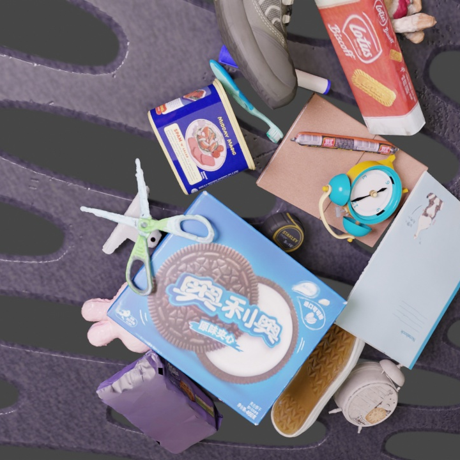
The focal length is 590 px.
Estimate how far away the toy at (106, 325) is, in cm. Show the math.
Opposite edges: (122, 285), (145, 352)
True span across the line of sight ≈ 9.6 cm
Span in pixels = √((145 - 122)² + (352 - 285)²) = 71 px
Depth = focal length · true span / span in pixels = 590 · 9.6 / 71 = 79.8 cm
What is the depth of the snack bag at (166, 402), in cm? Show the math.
Opposite edges: (121, 370), (208, 437)
True span across the line of sight ≈ 15.7 cm
Span in pixels = √((208 - 121)² + (437 - 370)²) = 110 px
Depth = focal length · true span / span in pixels = 590 · 15.7 / 110 = 84.2 cm
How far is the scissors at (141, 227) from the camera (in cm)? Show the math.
Opposite edges: (135, 158), (207, 243)
True span across the line of sight ≈ 13.5 cm
Span in pixels = √((207 - 135)² + (243 - 158)²) = 111 px
Depth = focal length · true span / span in pixels = 590 · 13.5 / 111 = 71.8 cm
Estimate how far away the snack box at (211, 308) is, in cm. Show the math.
Opposite edges: (152, 252), (302, 365)
True span across the line of sight ≈ 24.1 cm
Span in pixels = √((302 - 152)² + (365 - 252)²) = 188 px
Depth = focal length · true span / span in pixels = 590 · 24.1 / 188 = 75.6 cm
